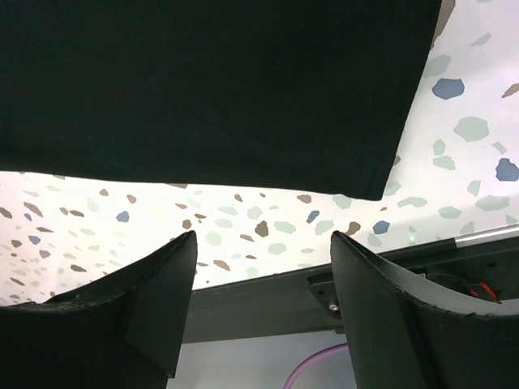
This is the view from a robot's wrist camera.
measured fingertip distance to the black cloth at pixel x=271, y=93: 8.6 cm
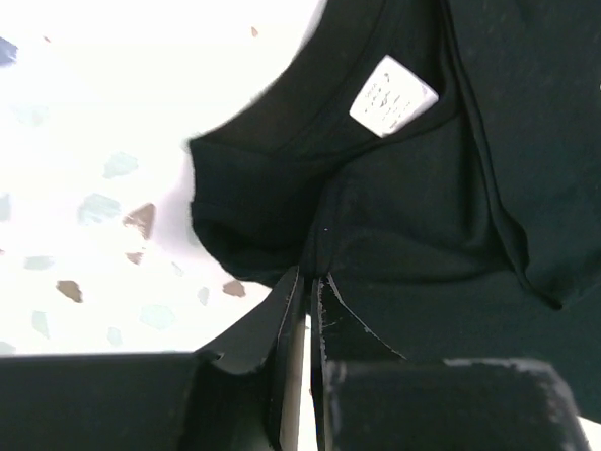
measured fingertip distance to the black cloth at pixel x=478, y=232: 10.5 cm
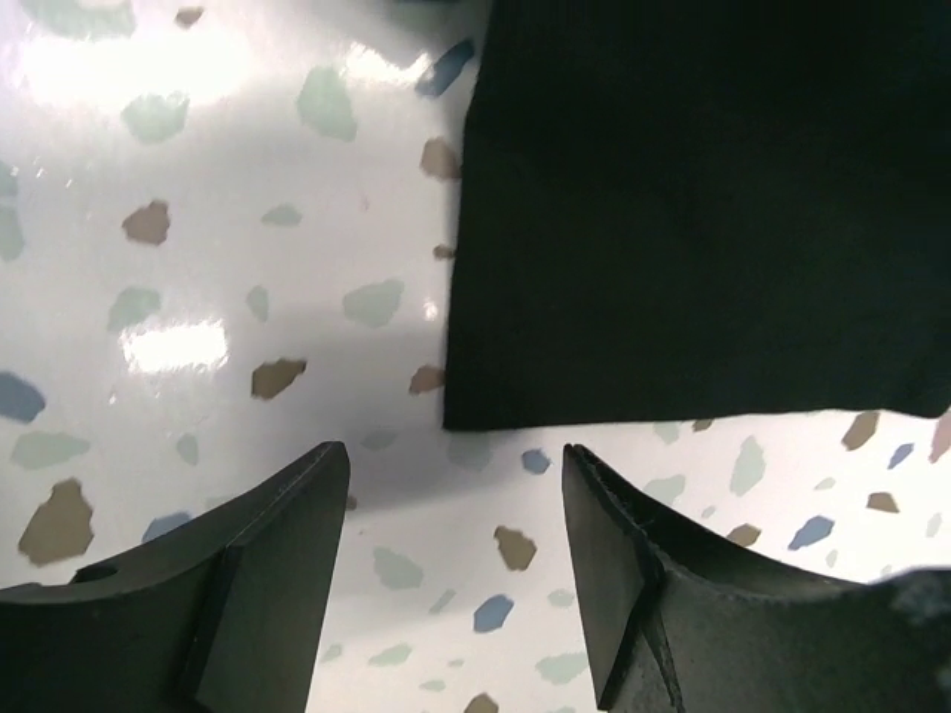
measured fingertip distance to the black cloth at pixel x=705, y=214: 9.2 cm
